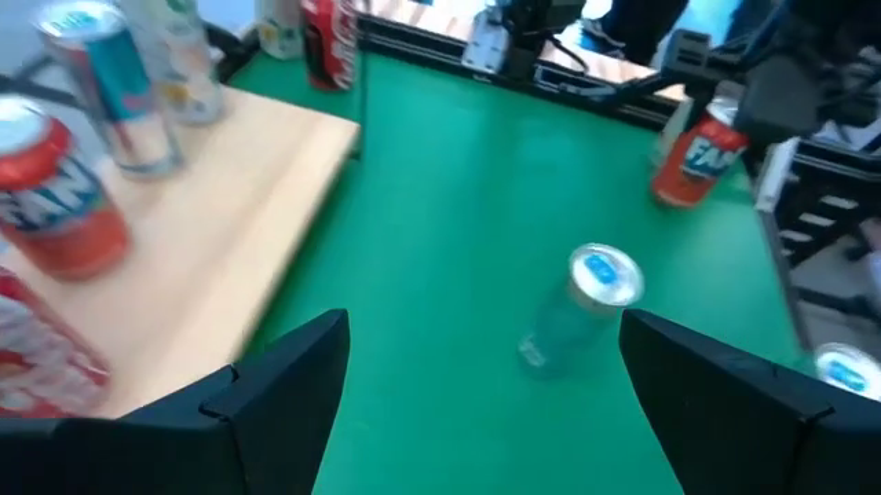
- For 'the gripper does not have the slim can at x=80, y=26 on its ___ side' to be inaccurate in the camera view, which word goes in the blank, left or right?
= left
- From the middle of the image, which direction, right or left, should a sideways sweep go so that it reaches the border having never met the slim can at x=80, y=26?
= right
